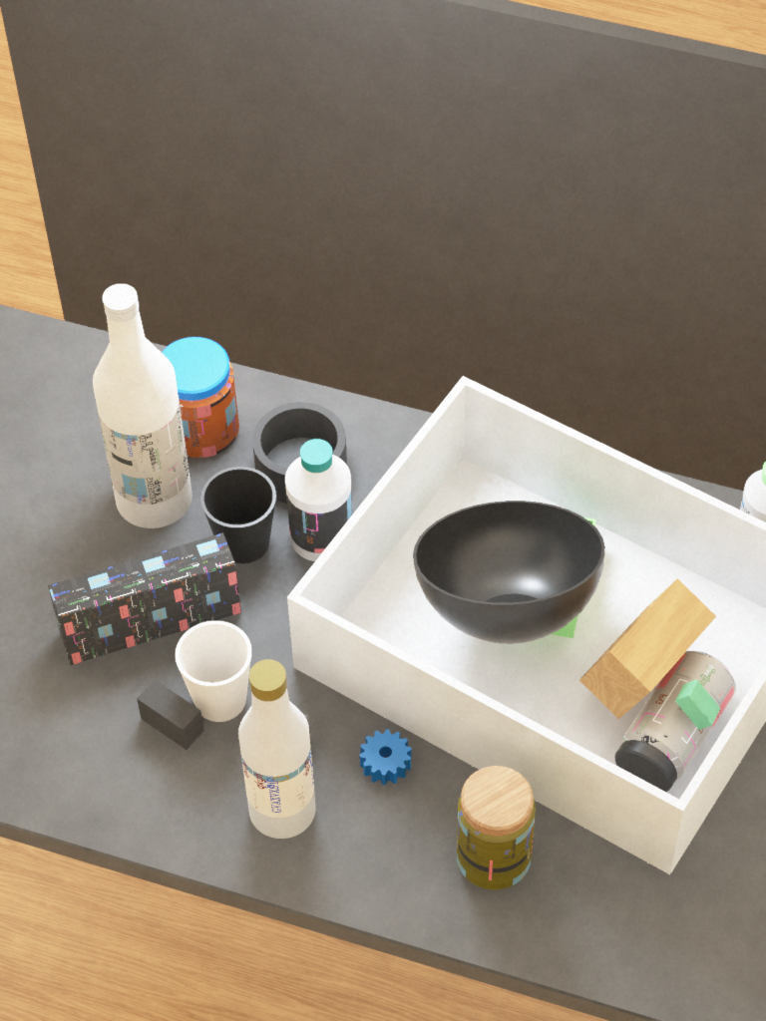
Q: How far is the jar at pixel (204, 395) from me, looking through this camera (feet)?
A: 7.0
Q: Along the viewing direction, how far away is the bottle at pixel (276, 756) (feet)?
A: 6.0
Q: I'd like the distance from the camera to the block at pixel (171, 714). Use feet.
A: 6.5
Q: What's the range from the camera to the cup at pixel (215, 668) (feet)?
A: 6.7
Q: Is the spot at pixel (493, 780) in front of the spot at pixel (409, 267), as seen from the camera? (Y/N)
A: Y
Q: Who is nearer to the camera, the spot at pixel (577, 599) or the spot at pixel (435, 1014)?
A: spot at pixel (577, 599)
Q: Estimate how far from the lens the spot at pixel (343, 572) is. Use feet.
A: 6.7
Q: How far is the spot at pixel (266, 741) from where the picture was taken (feet)?
A: 6.0
